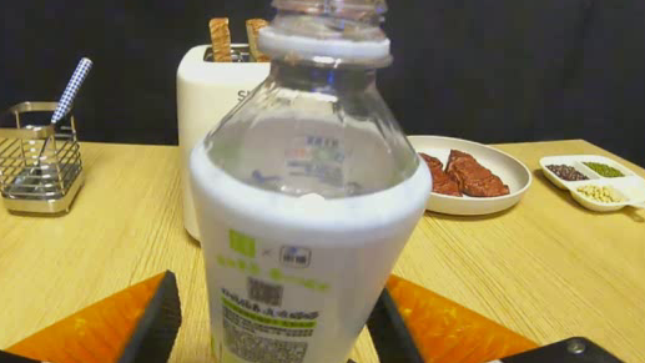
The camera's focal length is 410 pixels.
Can you estimate how far the small divided dish @ (601, 182) is from the spot at pixel (620, 187)? Answer: About 3.1 centimeters.
How far from the camera would you say the uncapped bottle @ (300, 237) is? Answer: About 8.0 centimeters.
Taking the small divided dish @ (601, 182) as the closer one, how much farther is the spot at pixel (586, 30)? Answer: About 16.6 centimeters.
How much more remote from the camera is the spot at pixel (177, 35) than the white toaster @ (212, 105)? Answer: About 21.7 centimeters.
Measure the straight-line distance from the spot at pixel (192, 307) to the uncapped bottle @ (300, 237). Answer: About 19.7 centimeters.
Would the spot at pixel (620, 187) be more than 90 centimeters from the camera in this shot? Answer yes or no. Answer: No.
Quick one: depth of the spot at pixel (563, 207)? Answer: About 41.2 centimeters.
How far is the spot at pixel (192, 307) from where the picture was taken? Answer: About 24.2 centimeters.
